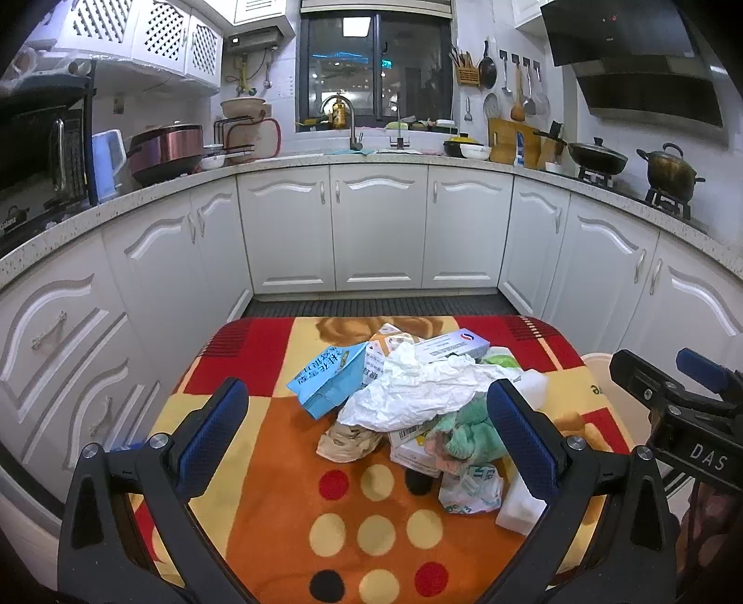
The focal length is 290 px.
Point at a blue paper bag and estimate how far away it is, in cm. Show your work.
Position in the image: (331, 376)
Opposite edges: (300, 403), (364, 350)
Span in the image = sqrt((364 - 300)**2 + (403 - 350)**2) = 83 px
Actual span ~ 6.7 cm
Depth = focal length * actual span / span in the image = 290 * 6.7 / 83 = 23.4 cm
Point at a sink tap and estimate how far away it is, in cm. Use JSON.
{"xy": [354, 143], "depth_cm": 148.5}
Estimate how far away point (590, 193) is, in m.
0.698
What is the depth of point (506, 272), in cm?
142.8
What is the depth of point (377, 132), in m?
1.542
